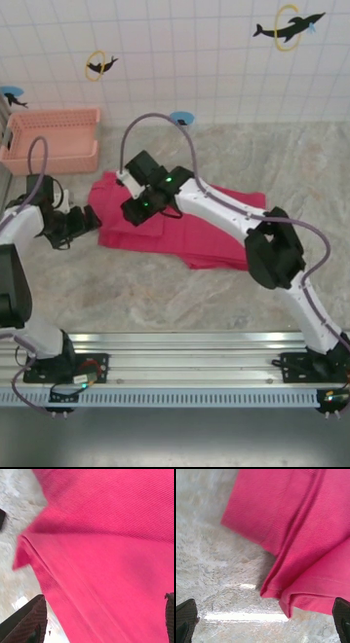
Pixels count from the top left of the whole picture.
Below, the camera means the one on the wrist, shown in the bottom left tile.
Prompt: Robot: what's my move to the pants at (151, 510) in my own frame, on all axes?
(A) 41 mm to the right, 13 mm up and 96 mm forward
(B) 41 mm to the left, 13 mm up and 96 mm forward
Response: (A) 41 mm to the right, 13 mm up and 96 mm forward

